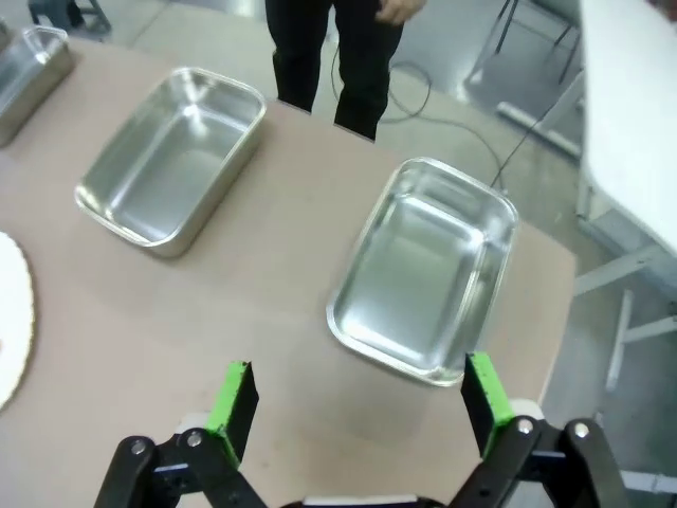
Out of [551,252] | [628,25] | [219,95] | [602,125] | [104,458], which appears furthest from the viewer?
[628,25]

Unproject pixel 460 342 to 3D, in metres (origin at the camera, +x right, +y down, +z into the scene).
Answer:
(0.108, 0.071, 0.323)

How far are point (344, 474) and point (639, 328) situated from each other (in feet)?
4.748

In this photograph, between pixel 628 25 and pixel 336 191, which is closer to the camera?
pixel 336 191

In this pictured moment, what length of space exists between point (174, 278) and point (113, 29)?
215.0 cm

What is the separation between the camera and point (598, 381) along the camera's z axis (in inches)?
48.05

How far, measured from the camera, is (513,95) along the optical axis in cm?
168.3

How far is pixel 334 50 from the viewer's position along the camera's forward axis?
1.673 m

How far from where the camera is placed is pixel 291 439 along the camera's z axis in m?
0.304

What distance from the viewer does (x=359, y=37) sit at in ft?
2.585

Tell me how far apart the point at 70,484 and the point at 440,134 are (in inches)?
64.75

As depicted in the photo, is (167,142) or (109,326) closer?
(109,326)

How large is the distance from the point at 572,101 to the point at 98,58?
1730 millimetres

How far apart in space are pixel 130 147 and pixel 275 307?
0.223 m

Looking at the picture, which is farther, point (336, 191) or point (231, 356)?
point (336, 191)

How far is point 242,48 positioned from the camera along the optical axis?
161.6 cm

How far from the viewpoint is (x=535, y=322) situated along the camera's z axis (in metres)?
0.361

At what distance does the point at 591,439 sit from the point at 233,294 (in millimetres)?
310

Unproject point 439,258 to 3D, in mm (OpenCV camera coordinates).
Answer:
(100, -3, 371)

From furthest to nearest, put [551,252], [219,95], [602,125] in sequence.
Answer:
[602,125] → [551,252] → [219,95]

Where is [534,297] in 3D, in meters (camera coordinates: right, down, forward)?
(0.209, 0.038, 0.370)

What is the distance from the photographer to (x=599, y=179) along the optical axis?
44.5cm

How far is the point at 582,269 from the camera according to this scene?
54.85 inches
